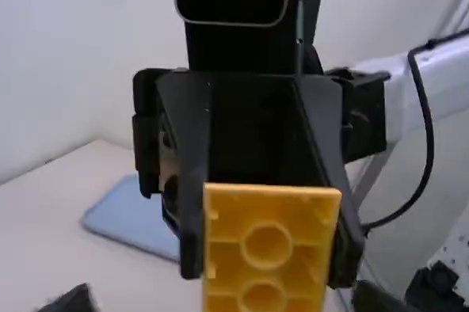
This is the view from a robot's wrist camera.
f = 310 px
Find the offset of the block located at <267, 271> from the fingertip point, expressed in the gripper frame. Answer: 10 millimetres right, 25 millimetres up and 16 millimetres back.
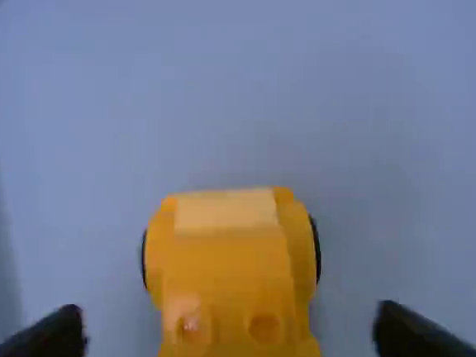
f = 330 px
Find the offset of the yellow car located at <230, 265> from the fingertip point, expressed in the gripper frame. Answer: 0 millimetres left, 23 millimetres up and 4 millimetres back.
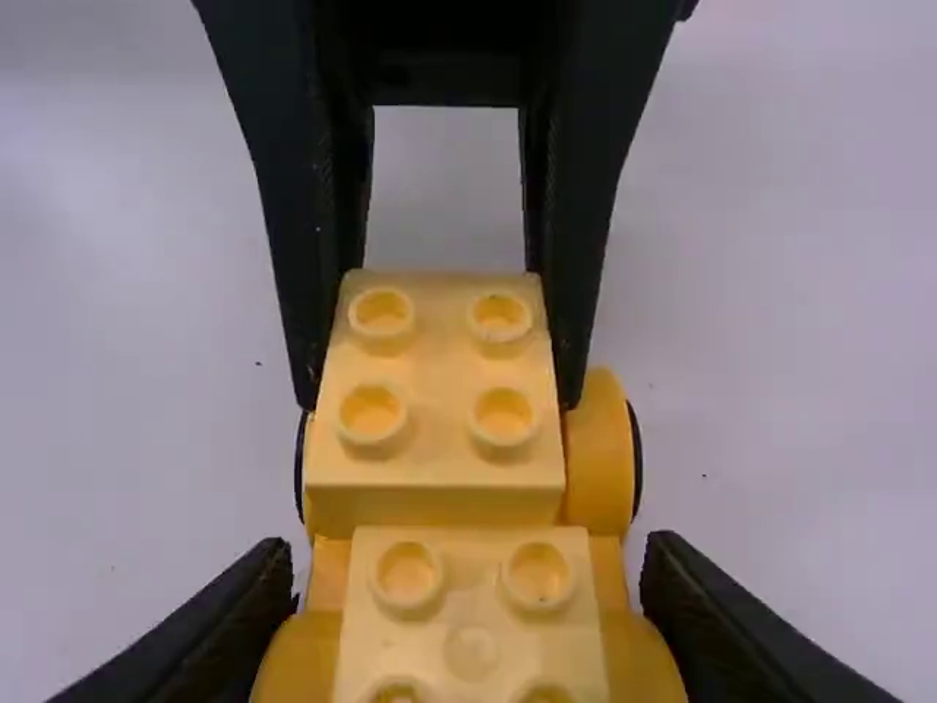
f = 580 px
Find the offset of the raised studded block located at <431, 440> from the fingertip point, expressed in the gripper frame. Answer: 6 millimetres left, 31 millimetres up and 8 millimetres back.
